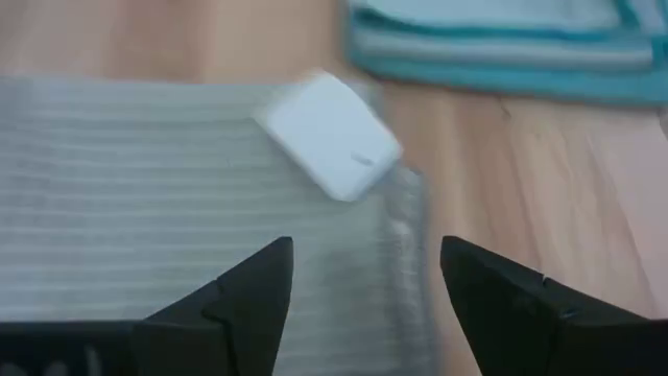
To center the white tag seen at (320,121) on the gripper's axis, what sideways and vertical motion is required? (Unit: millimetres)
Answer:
left 17 mm; up 32 mm
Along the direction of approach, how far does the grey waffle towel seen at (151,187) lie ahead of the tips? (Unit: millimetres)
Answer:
45 mm
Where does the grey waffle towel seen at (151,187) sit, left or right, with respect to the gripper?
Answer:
left
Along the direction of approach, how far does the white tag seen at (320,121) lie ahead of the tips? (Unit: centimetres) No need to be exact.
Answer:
5 cm
